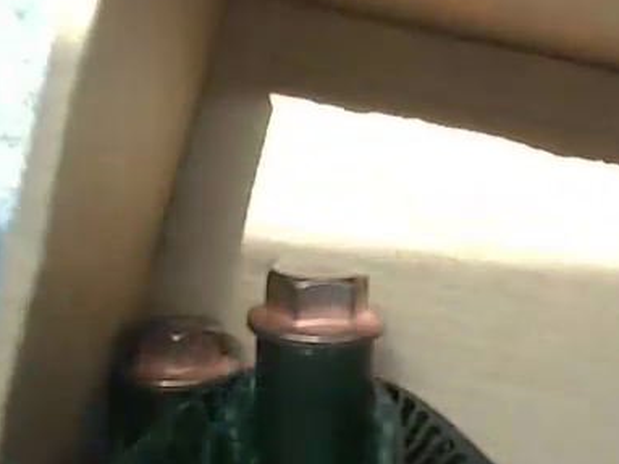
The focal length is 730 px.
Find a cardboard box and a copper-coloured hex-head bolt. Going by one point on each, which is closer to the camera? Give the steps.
Cardboard box: at (296, 71), depth ≈ 13.4 cm
Copper-coloured hex-head bolt: at (307, 311), depth ≈ 10.9 cm
Comparison: 10.9 < 13.4
Closer to the camera: copper-coloured hex-head bolt
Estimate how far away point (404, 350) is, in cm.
13.6
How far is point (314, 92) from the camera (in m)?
0.134
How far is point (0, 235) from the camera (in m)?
0.134
